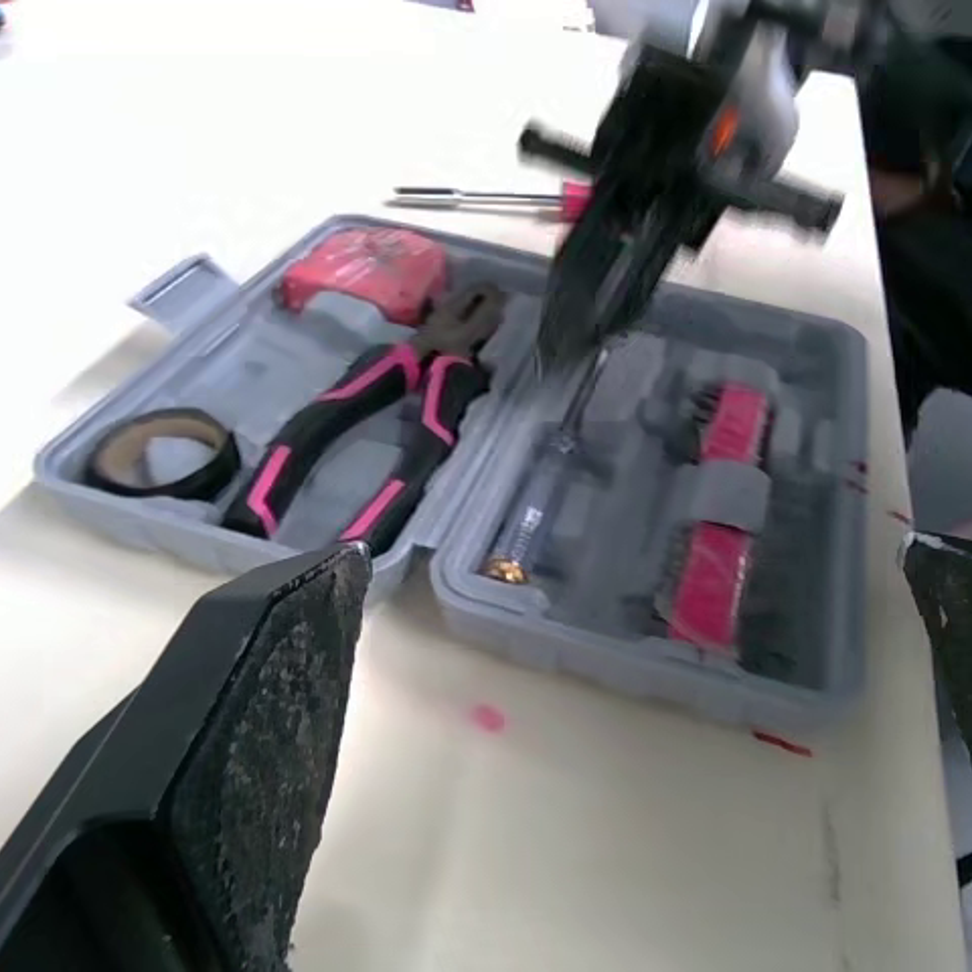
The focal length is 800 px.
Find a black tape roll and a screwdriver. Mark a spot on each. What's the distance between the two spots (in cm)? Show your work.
Black tape roll: at (120, 450), depth ≈ 24.9 cm
Screwdriver: at (511, 561), depth ≈ 23.0 cm
Gap across the image ≈ 13.0 cm
Depth gap = 24.9 - 23.0 = 1.9 cm
Distance = sqrt(gap across the image^2 + depth gap^2) = sqrt(13.0^2 + 1.9^2) = 13.1 cm
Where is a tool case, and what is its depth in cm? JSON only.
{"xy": [246, 359], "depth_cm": 29.9}
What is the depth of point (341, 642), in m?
0.091
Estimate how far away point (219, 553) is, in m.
0.223
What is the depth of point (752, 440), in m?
0.276
